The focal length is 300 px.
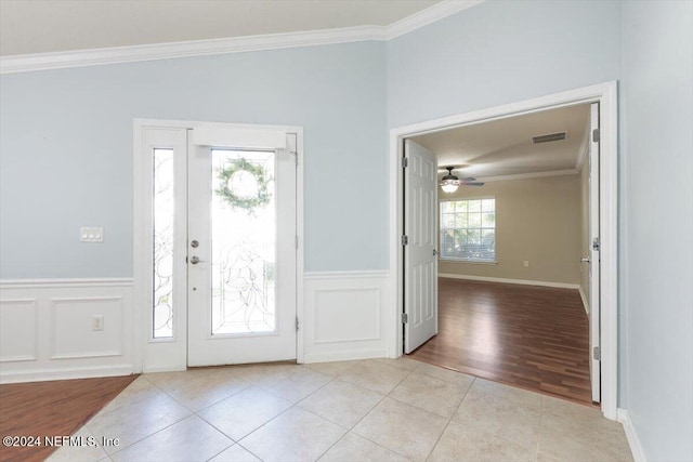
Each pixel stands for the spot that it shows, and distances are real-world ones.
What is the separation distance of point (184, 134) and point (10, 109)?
1.42 metres

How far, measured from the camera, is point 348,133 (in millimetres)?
2750

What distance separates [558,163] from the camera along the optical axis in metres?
5.70

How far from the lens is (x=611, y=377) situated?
184 centimetres

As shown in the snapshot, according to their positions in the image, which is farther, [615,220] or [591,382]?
[591,382]

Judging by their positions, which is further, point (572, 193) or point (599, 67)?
point (572, 193)

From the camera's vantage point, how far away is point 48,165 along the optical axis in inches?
97.4

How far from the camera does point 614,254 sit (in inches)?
71.8

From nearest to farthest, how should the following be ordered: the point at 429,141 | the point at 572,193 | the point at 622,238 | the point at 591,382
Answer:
1. the point at 622,238
2. the point at 591,382
3. the point at 429,141
4. the point at 572,193

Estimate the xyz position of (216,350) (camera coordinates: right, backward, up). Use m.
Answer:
(-1.14, -2.59, -1.04)

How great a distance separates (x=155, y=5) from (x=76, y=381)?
2975mm

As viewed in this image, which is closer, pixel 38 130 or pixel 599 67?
pixel 599 67

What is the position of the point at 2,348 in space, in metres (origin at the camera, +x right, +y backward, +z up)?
(-2.78, -2.40, -0.96)

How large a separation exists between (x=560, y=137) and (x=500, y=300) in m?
2.79

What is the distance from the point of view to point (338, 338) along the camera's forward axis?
274cm

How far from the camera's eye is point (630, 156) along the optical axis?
1699 millimetres

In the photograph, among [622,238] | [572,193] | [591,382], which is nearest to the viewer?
[622,238]

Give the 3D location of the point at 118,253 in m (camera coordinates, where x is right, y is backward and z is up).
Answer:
(-1.92, -2.50, -0.19)

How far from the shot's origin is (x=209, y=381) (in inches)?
92.5

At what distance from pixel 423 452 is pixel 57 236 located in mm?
3162

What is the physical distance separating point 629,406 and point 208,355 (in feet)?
9.79

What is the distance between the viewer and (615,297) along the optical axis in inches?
72.0

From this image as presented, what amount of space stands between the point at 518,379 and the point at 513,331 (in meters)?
1.34
